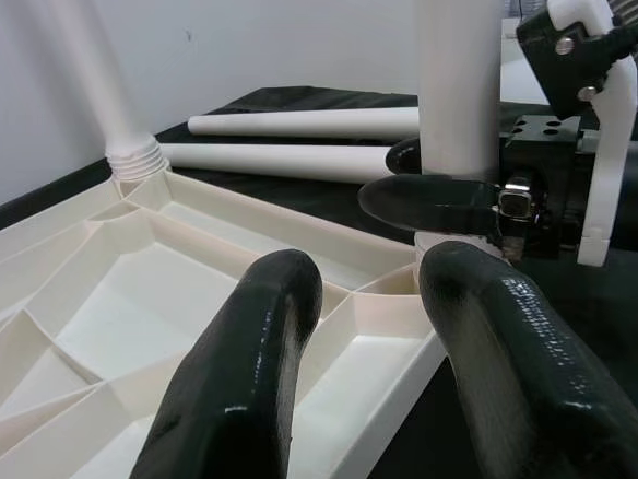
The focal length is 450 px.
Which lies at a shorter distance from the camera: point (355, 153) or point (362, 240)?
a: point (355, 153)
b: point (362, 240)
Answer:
b
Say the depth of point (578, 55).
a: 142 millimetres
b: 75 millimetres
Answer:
a
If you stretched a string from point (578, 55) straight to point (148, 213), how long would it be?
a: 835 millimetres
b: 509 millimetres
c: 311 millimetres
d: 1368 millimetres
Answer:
c
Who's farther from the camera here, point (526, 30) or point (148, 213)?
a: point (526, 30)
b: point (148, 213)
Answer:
b
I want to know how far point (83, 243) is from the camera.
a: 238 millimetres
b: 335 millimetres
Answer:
b
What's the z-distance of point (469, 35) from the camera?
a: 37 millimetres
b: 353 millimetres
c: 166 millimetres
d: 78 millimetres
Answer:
c
